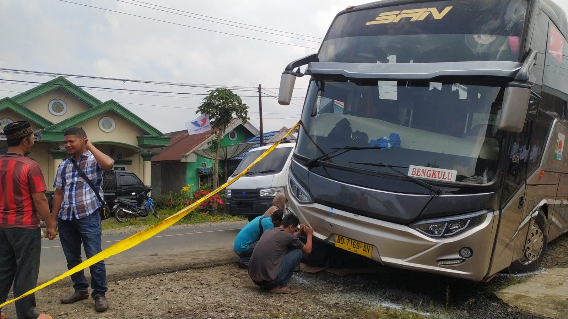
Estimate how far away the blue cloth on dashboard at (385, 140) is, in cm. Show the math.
Opposite edges: (369, 143), (400, 139)
Physical span ≈ 36.0 cm
Apparent span = sqrt((400 - 369)^2 + (143 - 139)^2) = 31 px
Focal length ≈ 410 px
Distance = focal length * physical span / apparent span = 410 * 36.0 / 31 = 476.1 cm
